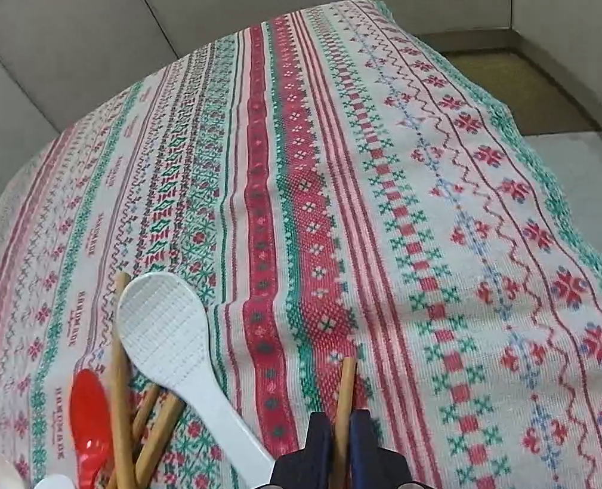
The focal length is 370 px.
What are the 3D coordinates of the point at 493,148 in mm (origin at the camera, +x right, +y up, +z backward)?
(101, 57, -177)

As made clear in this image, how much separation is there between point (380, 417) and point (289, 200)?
0.12m

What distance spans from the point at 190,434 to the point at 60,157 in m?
0.42

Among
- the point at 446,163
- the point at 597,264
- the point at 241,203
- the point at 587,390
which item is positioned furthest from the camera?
the point at 241,203

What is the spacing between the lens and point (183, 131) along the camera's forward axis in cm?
28.7

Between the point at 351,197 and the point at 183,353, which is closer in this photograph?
the point at 183,353

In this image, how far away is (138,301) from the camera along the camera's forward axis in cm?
16.6

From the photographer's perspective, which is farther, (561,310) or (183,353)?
(183,353)

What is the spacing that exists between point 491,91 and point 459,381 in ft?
2.69

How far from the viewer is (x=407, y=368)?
4.79 inches

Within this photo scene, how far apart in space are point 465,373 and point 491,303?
3.0 cm

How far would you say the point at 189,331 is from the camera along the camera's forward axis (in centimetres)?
15.7

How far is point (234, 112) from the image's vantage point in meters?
0.27

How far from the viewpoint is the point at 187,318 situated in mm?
161

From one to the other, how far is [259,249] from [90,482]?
0.14 metres

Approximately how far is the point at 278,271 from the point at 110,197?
0.19 m

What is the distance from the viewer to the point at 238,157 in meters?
0.24

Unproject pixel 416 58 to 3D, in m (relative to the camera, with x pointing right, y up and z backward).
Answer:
(0.083, 0.151, -0.255)

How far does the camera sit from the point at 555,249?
0.13 meters

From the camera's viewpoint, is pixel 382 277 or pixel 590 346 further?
pixel 382 277

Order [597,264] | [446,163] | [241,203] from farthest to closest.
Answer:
[241,203]
[446,163]
[597,264]

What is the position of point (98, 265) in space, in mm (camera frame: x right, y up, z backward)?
(-140, -7, -228)

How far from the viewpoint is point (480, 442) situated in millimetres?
100
